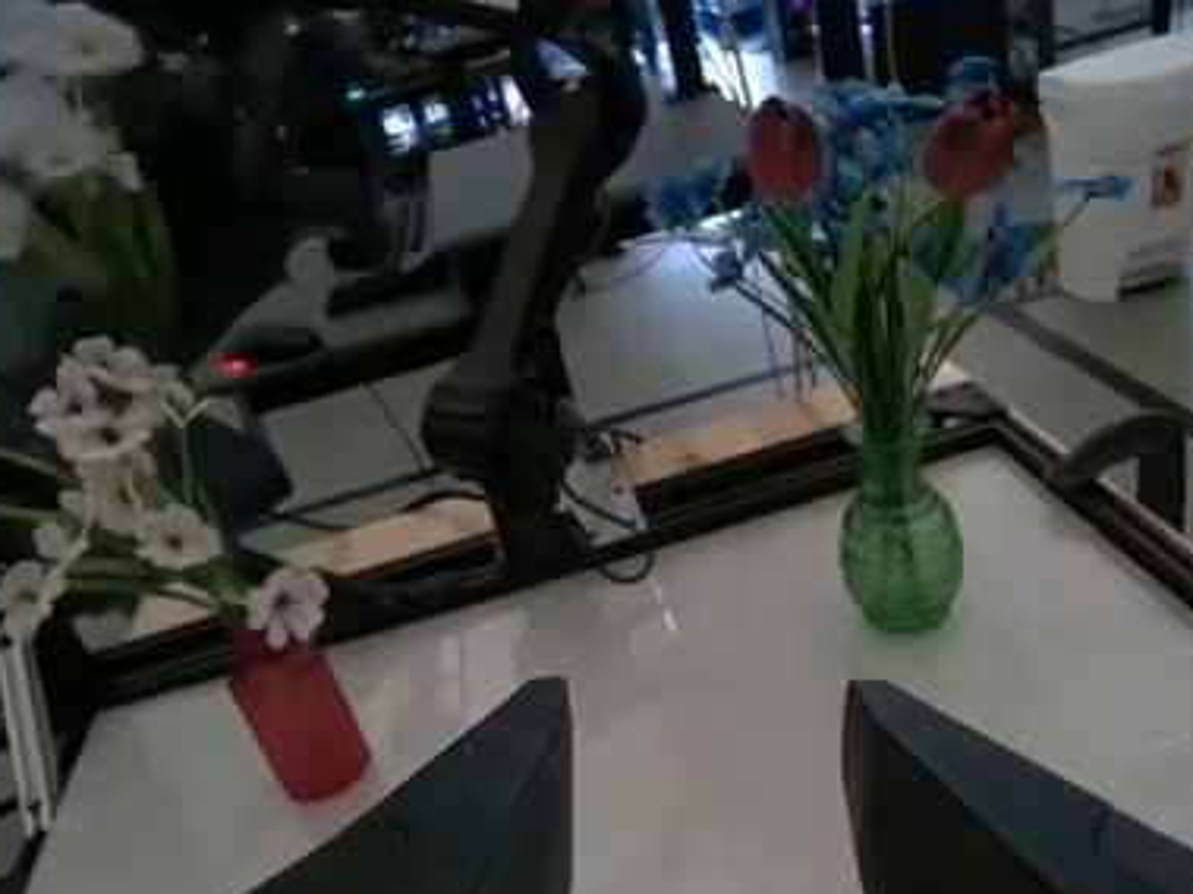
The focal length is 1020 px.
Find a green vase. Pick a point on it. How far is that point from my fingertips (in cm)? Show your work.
Where the fingertips would meet: pixel (718, 714), depth ≈ 10.9 cm
Green vase: pixel (901, 530), depth ≈ 60.5 cm
Ahead = object depth - fingertip depth = 60.5 - 10.9 = 49.6 cm
Right of the fingertips ≈ 15.8 cm
Down from the fingertips ≈ -2.5 cm
Distance = √(ahead² + right² + down²) = √(49.6² + 15.8² + (-2.5)²) = 52.1 cm
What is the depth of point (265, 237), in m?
0.516
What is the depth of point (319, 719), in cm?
60.7
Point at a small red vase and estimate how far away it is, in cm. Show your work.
Pixel: (284, 687)
Edge pixels: (253, 728), (338, 686)
Size in pixels = √((338 - 253)² + (728 - 686)²) = 95 px
Actual size ≈ 5.4 cm
Distance from the camera = focal length × actual size / size in pixels = 1020 × 5.4 / 95 = 58.0 cm
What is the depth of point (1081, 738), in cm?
53.5
